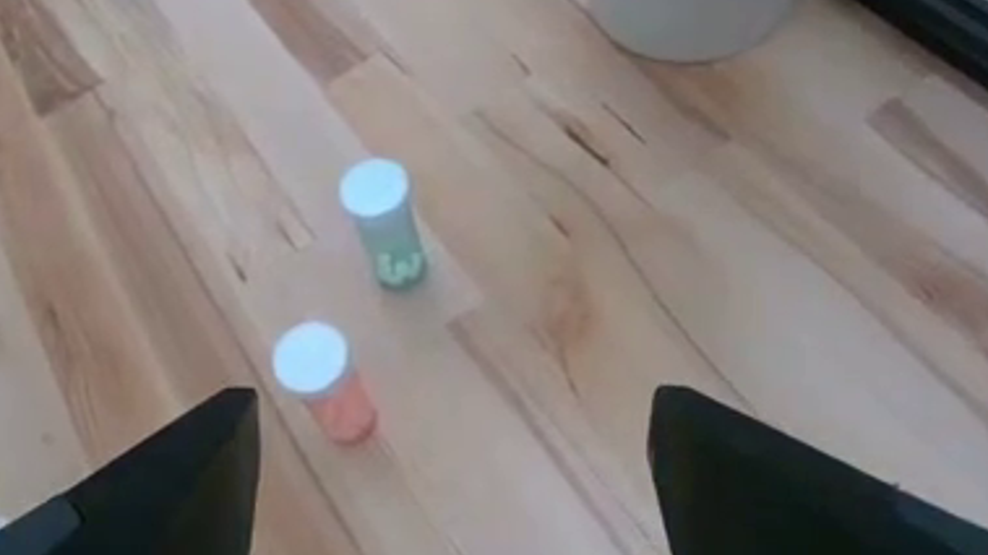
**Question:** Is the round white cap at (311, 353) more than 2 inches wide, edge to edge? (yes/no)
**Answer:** no

